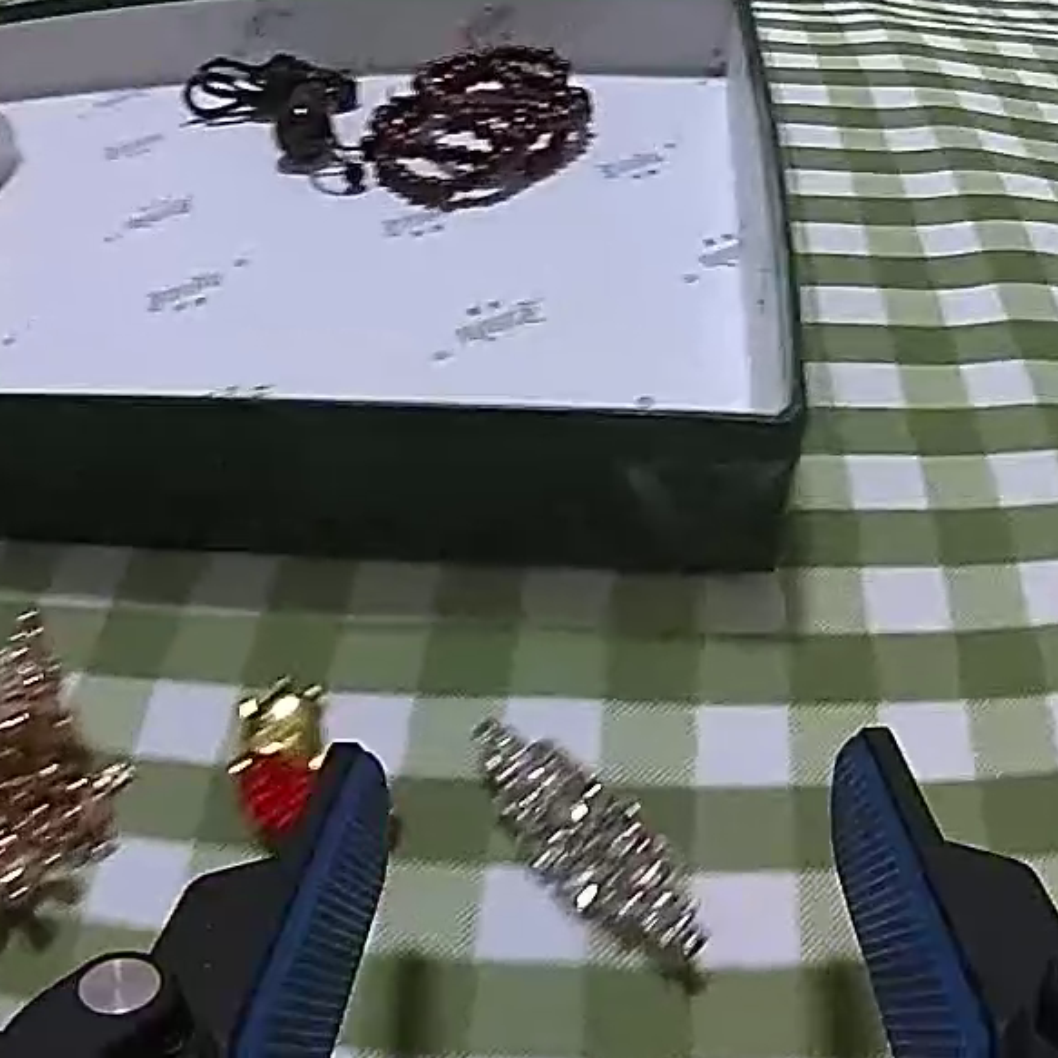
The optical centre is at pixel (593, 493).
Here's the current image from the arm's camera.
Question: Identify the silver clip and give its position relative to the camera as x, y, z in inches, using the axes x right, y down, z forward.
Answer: (-0.1, 1.9, 5.9)

